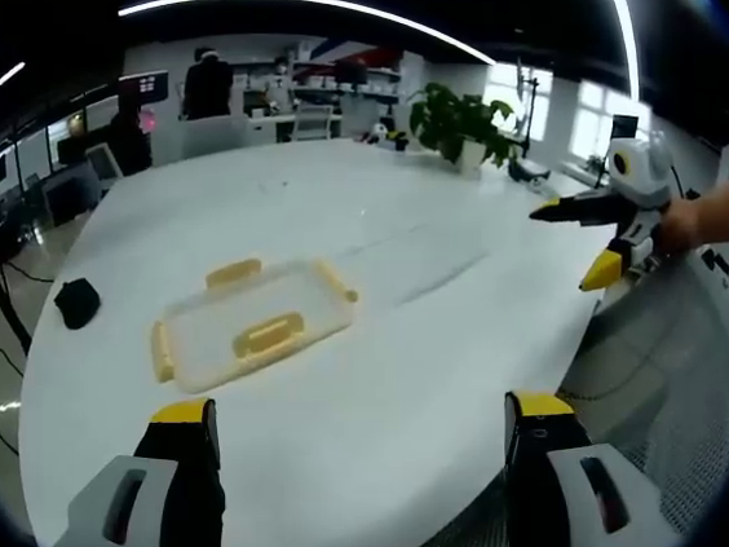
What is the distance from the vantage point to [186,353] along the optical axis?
0.198 meters

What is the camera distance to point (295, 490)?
126 mm

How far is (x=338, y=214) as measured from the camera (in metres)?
0.447

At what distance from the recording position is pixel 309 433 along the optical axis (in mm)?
161

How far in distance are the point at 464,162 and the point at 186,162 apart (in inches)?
38.23

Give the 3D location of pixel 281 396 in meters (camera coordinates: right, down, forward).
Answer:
(-0.062, 0.091, 0.183)

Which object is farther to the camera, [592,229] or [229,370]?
[592,229]

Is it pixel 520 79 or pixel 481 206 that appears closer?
pixel 481 206

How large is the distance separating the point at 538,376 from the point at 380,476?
6.63 inches

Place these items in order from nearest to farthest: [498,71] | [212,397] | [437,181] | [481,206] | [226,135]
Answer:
[212,397], [481,206], [437,181], [226,135], [498,71]

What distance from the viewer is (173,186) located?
22.41 inches

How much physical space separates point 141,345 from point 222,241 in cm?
20.0

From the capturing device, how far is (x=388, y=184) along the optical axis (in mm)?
612

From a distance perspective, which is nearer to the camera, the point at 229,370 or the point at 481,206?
the point at 229,370

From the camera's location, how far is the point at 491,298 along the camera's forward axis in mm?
298

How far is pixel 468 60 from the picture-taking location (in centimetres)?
406.2

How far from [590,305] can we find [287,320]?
0.396 meters

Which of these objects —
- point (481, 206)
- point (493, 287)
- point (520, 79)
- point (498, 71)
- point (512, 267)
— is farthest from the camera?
point (498, 71)

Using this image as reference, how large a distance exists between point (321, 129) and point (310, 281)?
3.015 meters

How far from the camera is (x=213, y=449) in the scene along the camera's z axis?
7.2cm

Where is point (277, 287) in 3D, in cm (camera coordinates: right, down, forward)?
(-9.3, 1.5, 28.2)

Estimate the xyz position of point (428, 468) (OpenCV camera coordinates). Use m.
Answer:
(0.043, 0.129, 0.144)

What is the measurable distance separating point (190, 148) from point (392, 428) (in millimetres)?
1136
